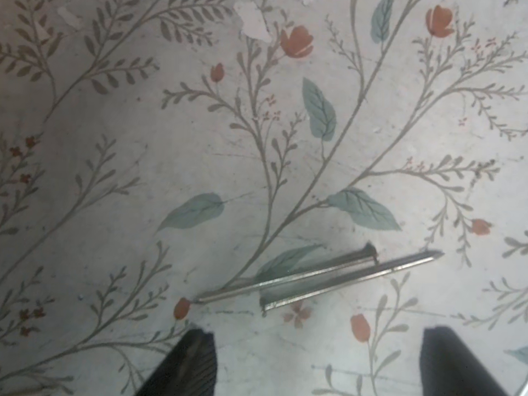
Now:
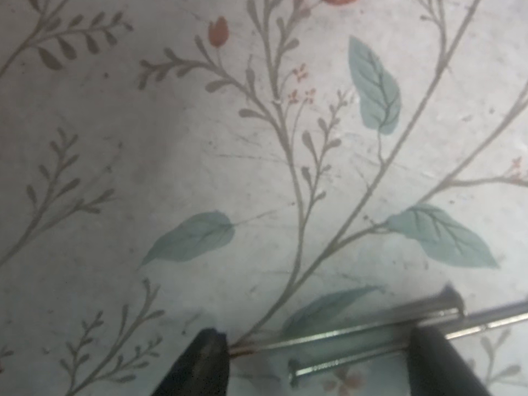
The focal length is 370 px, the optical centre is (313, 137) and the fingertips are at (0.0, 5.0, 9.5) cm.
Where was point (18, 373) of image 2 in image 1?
[57, 316]
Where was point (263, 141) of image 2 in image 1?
[246, 145]
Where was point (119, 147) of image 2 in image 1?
[145, 147]
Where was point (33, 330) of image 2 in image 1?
[71, 282]
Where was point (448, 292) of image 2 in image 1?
[368, 248]
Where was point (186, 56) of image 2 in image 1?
[194, 87]
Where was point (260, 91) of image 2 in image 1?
[244, 111]
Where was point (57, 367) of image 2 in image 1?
[88, 310]
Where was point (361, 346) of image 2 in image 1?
[310, 287]
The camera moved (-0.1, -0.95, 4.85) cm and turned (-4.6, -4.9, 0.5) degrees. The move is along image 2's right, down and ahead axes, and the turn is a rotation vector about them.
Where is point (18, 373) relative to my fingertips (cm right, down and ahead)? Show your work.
In image 1: (57, 316)
Lens distortion: small
With the camera's turn undone = (57, 316) rotated by (4.6, 4.9, -0.5) degrees = (110, 274)
Disparity in y = 274 - 373 = -99 px
Pixels from centre = 274 - 137 = 137 px
Depth = (focal length * move down - pixels from centre * move ahead) / disparity = (370 * (-0.95) - 137 * 4.85) / (-99) = (-351.5 - 664.45) / (-99) = -1015.95 / (-99) = 10.3 cm
Right of the camera: about -8.2 cm
Down from the camera: about 6.2 cm
Offset = (right, down, depth) - fingertips = (-8.2, 6.2, 10.3) - (0.0, 5.0, 9.5) = (-8.2, 1.2, 0.8) cm
Between the fingers? no
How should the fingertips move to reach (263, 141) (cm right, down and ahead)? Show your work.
In image 1: (246, 145)
Lens distortion: small
With the camera's turn undone = (246, 145) rotated by (4.6, 4.9, -0.5) degrees = (278, 116)
Disparity in y = 116 - 141 = -25 px
Pixels from centre = 116 - 137 = -21 px
Depth = (focal length * move down - pixels from centre * move ahead) / disparity = (370 * (-0.95) - (-21) * 4.85) / (-25) = (-351.5 - (-101.85)) / (-25) = -249.65 / (-25) = 10.0 cm
Right of the camera = (x - centre x) * depth / focal length = (263 - 313) * 10.0 / 370 = -1.4 cm
Down from the camera = (y - centre y) * depth / focal length = (141 - 137) * 10.0 / 370 = 0.1 cm
Offset = (right, down, depth) - fingertips = (-1.4, 0.1, 10.0) - (0.0, 5.0, 9.5) = (-1.4, -4.9, 0.5) cm
Between the fingers? no
